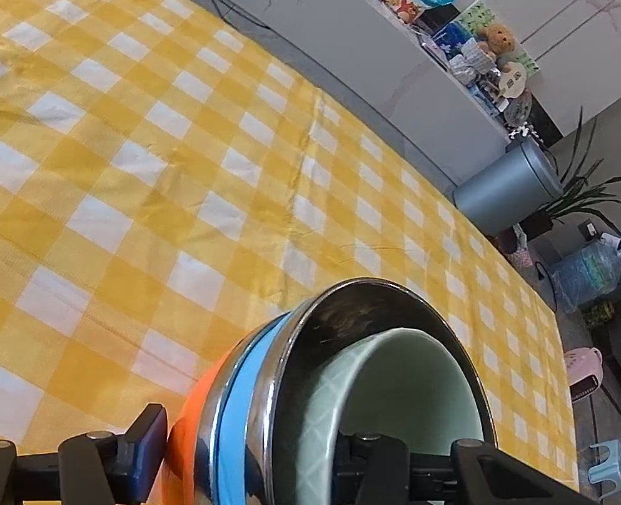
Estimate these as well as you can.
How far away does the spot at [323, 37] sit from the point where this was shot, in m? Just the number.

1.531

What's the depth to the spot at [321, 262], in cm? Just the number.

34.4

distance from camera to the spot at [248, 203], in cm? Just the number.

32.2

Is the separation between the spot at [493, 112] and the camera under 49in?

no

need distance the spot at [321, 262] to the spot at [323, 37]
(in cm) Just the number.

141.5

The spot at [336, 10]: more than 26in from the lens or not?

yes

